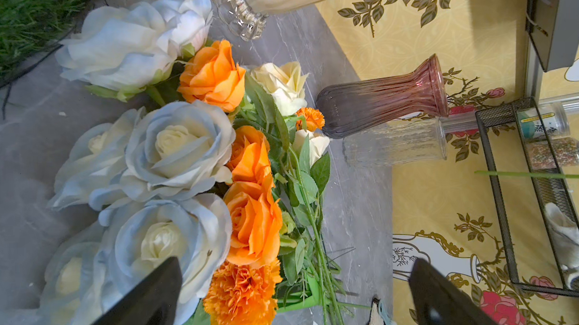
The distance separating the marigold at [241, 306] from the fingertips is 14.5cm.
